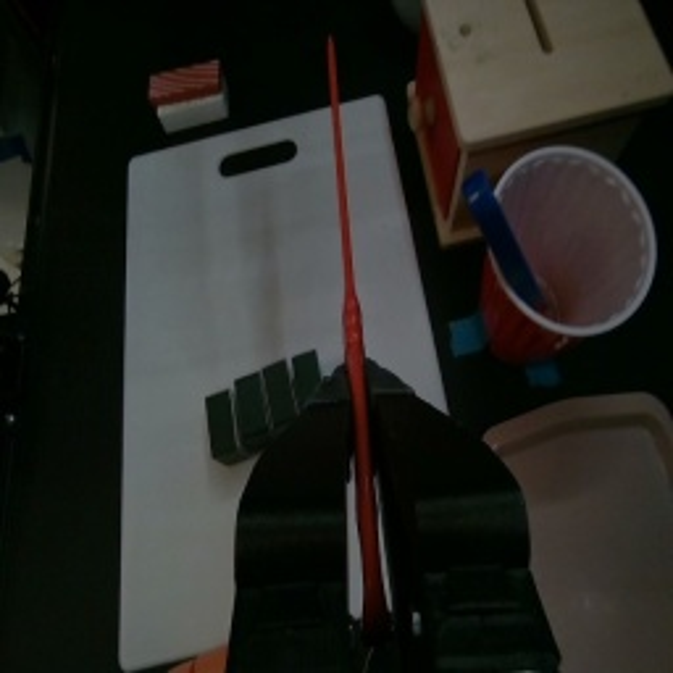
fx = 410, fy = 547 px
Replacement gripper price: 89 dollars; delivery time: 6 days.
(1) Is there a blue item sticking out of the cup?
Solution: Yes, a blue item is sticking out of the cup.
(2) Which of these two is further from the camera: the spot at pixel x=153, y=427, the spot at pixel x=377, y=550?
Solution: The spot at pixel x=153, y=427, by depth.
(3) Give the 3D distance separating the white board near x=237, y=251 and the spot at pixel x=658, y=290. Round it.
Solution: Looks like 15in.
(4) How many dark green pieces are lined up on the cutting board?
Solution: There are four dark green pieces.
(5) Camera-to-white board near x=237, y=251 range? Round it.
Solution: Close to 16in.
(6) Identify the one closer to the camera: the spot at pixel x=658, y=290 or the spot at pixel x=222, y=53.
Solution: Looks like the spot at pixel x=658, y=290.
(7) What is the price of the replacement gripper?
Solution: 89 dollars
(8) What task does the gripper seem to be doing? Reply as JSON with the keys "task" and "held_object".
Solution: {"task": "seems to be cutting or separating pieces on a board", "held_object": "thin red blade-like tool"}
